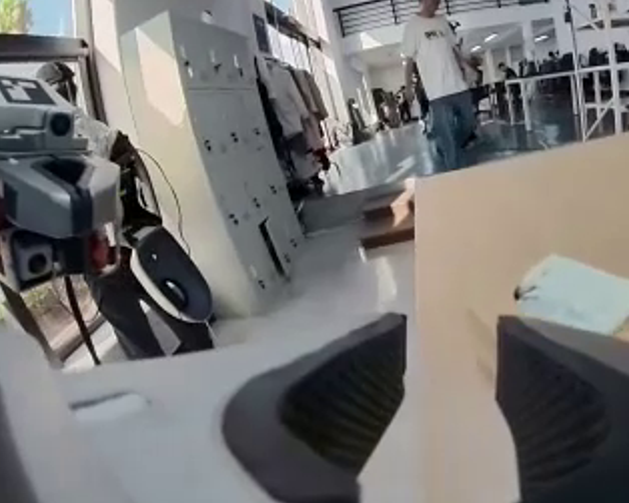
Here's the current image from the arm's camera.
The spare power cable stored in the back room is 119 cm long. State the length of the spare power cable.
The spare power cable is 119 cm long.

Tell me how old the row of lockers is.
I can't tell the lockers' age from the photo.

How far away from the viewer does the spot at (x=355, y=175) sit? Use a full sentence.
Measured from the camera, the spot at (x=355, y=175) is 3.49 meters away.

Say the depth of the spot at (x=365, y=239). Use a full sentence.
The spot at (x=365, y=239) lies at roughly 2.42 meters from the camera.

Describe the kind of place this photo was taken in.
It's a bright, spacious indoor area with large windows, a shiny floor and a railing in the background.

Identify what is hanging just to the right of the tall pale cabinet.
Clothes are hanging there.

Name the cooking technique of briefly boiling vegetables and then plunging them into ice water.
Blanching

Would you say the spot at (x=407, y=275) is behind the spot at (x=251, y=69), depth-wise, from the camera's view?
No

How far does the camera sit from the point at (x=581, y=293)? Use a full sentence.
The point at (x=581, y=293) sits 0.21 meters from the camera.

